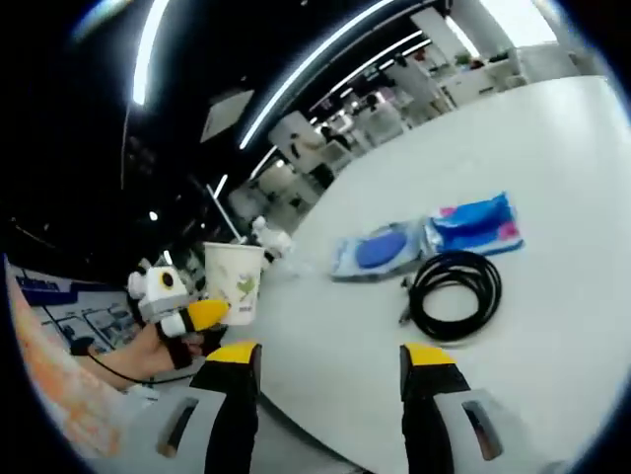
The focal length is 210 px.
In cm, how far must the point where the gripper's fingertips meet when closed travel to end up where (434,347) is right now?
12.5

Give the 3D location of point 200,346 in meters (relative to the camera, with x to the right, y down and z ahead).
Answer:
(-0.184, 0.145, 0.240)

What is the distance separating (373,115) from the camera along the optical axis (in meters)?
2.272

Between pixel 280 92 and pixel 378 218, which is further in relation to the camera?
pixel 280 92

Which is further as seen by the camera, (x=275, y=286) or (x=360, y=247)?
(x=275, y=286)

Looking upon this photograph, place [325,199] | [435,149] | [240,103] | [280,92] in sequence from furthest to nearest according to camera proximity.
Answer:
[280,92] → [240,103] → [325,199] → [435,149]

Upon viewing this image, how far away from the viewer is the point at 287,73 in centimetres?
274.4

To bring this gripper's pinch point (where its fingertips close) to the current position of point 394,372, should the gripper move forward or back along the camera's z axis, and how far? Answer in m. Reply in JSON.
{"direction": "forward", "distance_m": 0.061}

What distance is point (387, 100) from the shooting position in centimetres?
246.3

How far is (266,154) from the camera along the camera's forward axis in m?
4.484

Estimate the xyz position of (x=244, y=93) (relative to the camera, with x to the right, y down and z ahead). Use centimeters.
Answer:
(-123.6, -230.8, 233.1)

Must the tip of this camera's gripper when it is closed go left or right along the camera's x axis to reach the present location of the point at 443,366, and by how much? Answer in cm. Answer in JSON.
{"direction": "right", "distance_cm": 4.3}

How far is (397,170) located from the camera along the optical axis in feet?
1.987

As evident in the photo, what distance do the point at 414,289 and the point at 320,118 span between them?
377.0 centimetres

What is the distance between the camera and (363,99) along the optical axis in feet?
8.495

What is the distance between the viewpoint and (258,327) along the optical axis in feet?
1.597

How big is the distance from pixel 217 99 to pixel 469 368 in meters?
3.375

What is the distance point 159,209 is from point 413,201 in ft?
15.482

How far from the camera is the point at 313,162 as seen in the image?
323.2cm

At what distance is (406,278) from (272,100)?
4441 mm

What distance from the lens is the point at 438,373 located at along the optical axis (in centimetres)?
7.0

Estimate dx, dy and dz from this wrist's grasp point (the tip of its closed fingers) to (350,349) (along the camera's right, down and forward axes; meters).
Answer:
(0.022, 0.083, 0.129)

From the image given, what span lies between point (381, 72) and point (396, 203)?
311.8cm

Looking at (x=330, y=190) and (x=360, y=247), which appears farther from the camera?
(x=330, y=190)

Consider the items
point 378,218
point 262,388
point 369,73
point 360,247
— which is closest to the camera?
point 262,388

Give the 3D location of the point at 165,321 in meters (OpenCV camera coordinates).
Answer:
(-0.177, 0.082, 0.168)

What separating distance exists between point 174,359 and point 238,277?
183mm
